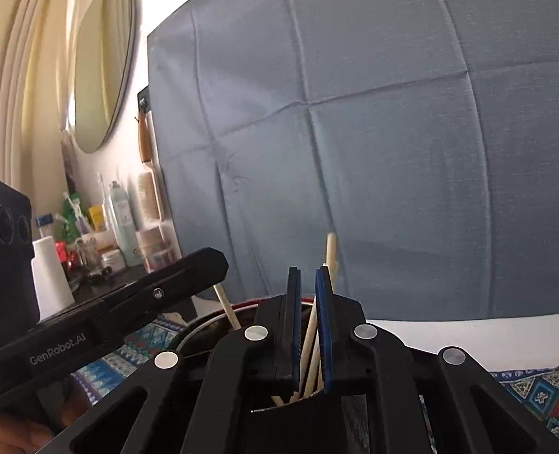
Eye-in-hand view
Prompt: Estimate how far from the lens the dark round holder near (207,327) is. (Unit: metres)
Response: 0.17 metres.

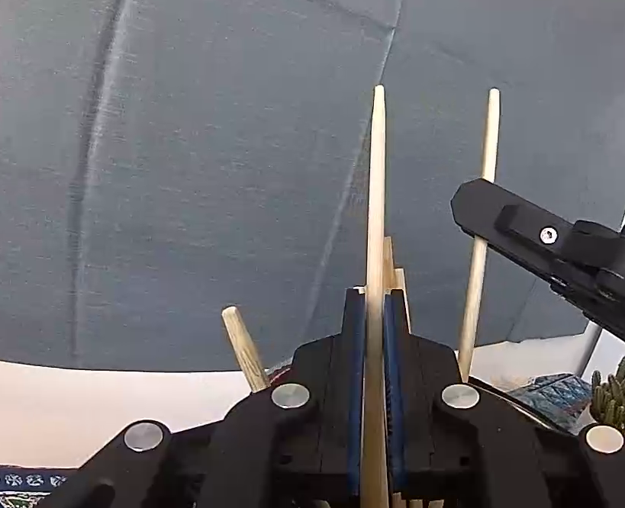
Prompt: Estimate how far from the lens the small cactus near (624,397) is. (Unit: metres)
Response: 0.30 metres.

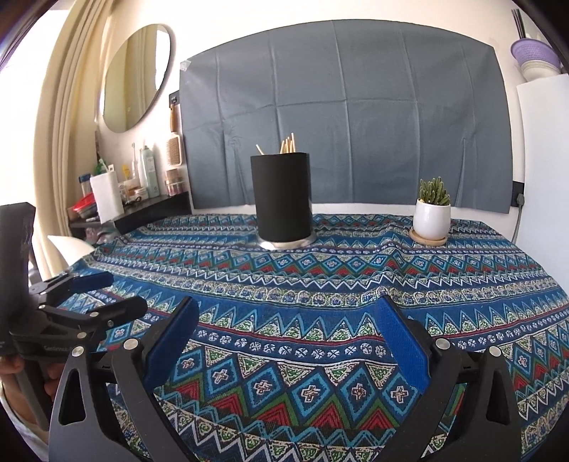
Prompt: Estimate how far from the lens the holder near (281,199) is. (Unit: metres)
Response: 0.36 metres.

